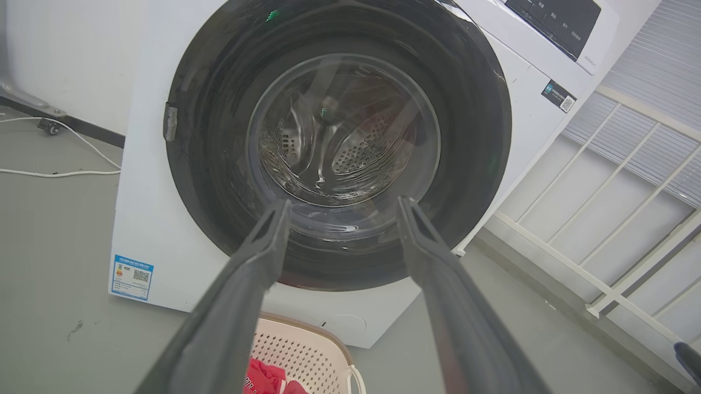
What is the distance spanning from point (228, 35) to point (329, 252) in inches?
14.24

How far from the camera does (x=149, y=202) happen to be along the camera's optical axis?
1.438ft

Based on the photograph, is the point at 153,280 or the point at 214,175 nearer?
the point at 214,175

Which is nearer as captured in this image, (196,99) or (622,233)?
(196,99)

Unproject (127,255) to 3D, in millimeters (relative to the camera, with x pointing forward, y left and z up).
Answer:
(487, 406, -120)

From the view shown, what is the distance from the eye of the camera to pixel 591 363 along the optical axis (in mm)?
1218

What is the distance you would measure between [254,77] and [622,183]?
2.036 meters

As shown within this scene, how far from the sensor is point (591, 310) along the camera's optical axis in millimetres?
1568

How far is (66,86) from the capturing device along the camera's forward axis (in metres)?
0.858

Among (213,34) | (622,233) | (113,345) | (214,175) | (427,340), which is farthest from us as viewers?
(622,233)

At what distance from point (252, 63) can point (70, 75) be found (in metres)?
0.965

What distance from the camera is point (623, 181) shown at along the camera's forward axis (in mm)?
1468

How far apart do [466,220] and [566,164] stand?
1.622 m

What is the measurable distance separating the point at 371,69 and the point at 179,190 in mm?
329

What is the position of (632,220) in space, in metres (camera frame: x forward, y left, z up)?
(1.449, -1.618, -0.172)

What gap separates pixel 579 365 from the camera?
116.4cm

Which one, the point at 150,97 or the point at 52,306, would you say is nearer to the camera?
the point at 150,97

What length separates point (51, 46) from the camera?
0.795 m

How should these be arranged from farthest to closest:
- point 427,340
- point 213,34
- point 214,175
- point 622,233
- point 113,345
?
point 622,233 → point 427,340 → point 113,345 → point 214,175 → point 213,34

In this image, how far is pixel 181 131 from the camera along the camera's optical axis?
0.354 m

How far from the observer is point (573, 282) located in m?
1.645

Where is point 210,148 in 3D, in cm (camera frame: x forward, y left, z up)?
(38.1, 19.5, 5.9)

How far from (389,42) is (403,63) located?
34 mm
